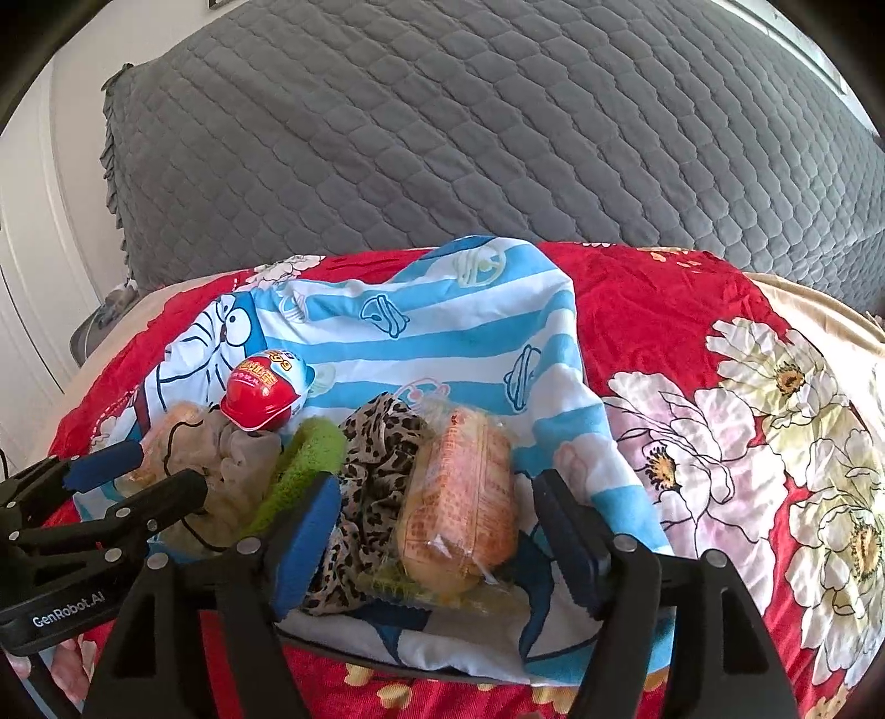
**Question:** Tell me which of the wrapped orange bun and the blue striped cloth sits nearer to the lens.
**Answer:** The wrapped orange bun

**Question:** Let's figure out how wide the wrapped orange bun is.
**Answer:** 1.7 in

